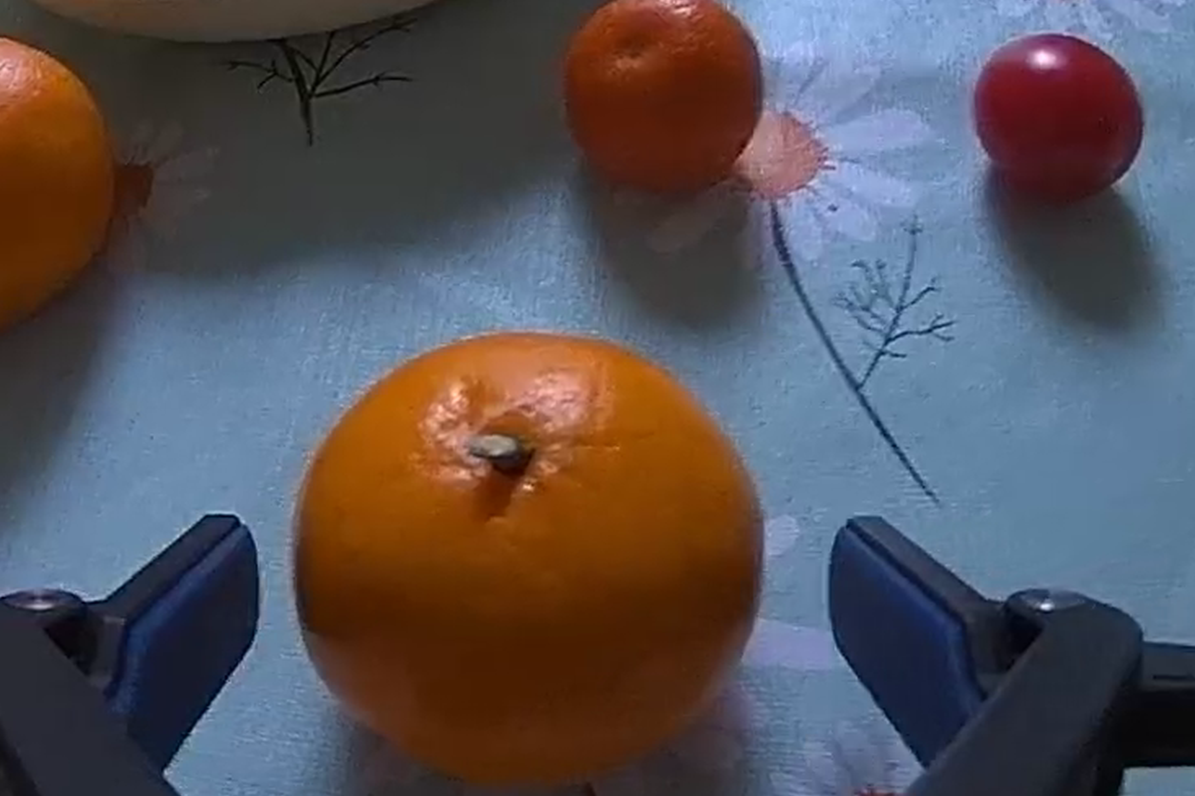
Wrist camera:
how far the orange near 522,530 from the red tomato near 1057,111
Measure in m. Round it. 0.14 m
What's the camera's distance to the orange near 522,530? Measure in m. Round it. 0.12 m
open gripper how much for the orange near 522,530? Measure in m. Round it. 0.05 m
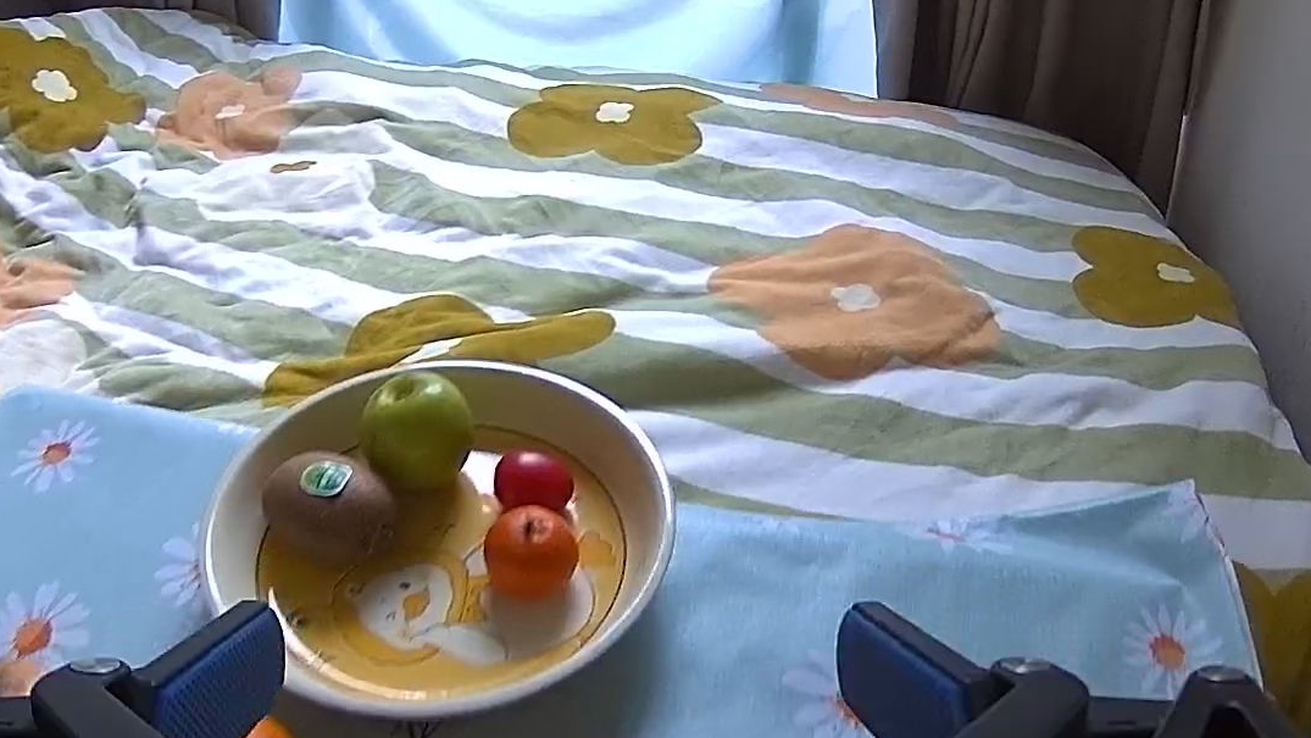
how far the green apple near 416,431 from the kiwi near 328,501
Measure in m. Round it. 0.05 m
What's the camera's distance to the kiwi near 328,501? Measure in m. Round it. 0.37 m
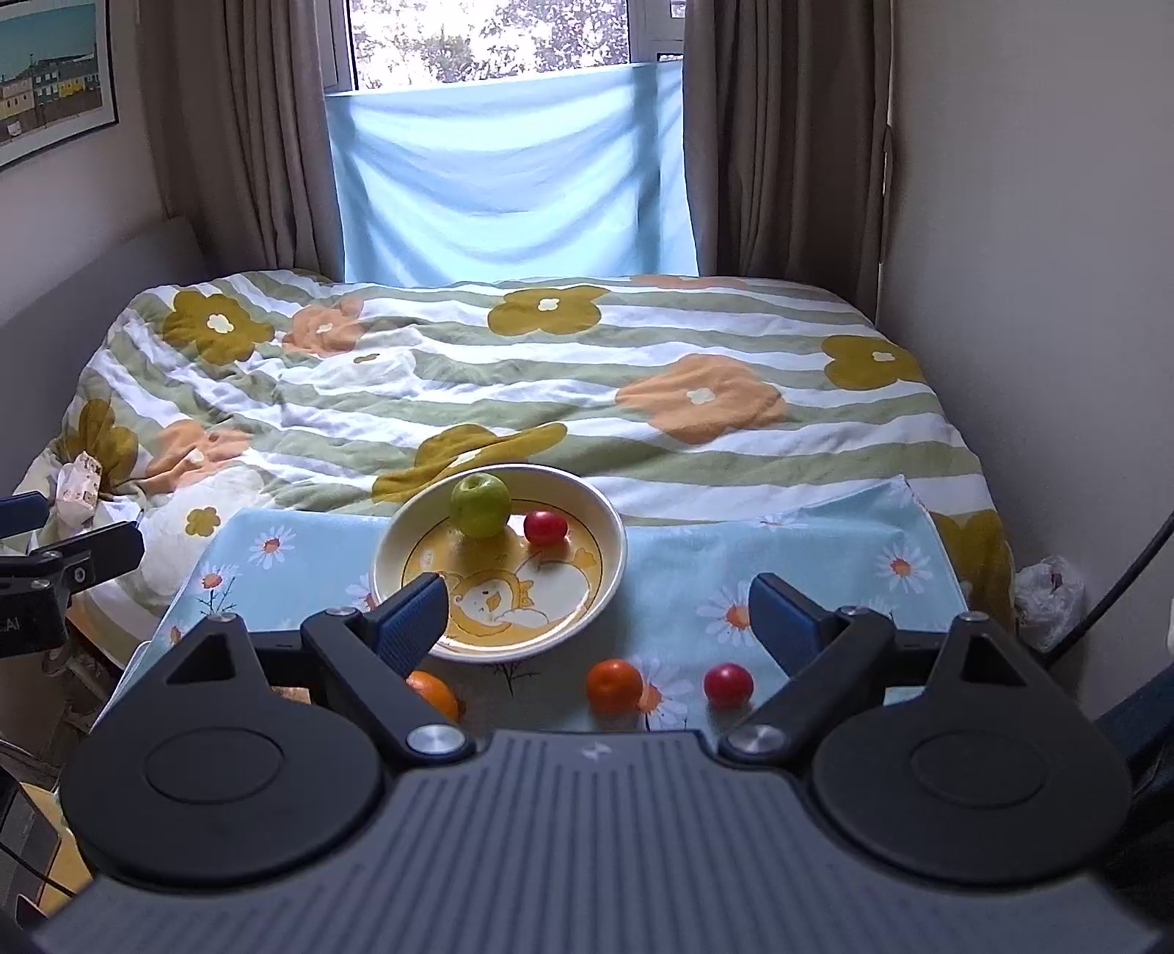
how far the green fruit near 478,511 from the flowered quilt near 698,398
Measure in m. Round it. 0.58 m
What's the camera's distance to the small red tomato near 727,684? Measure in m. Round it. 0.32 m
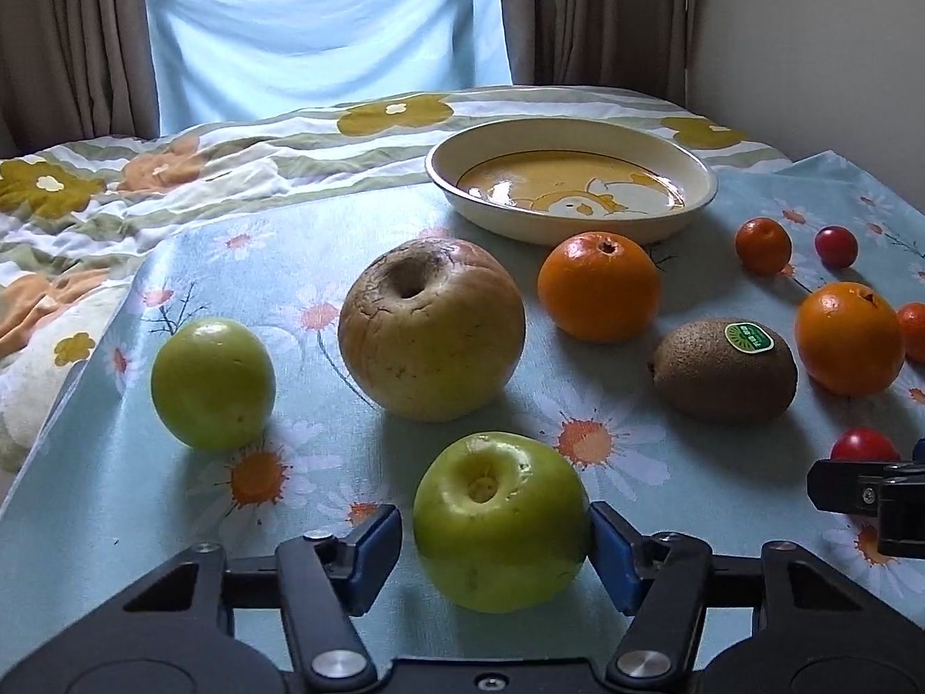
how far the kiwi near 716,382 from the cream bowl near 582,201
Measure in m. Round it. 0.20 m
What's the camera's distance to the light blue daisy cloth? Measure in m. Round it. 0.18 m
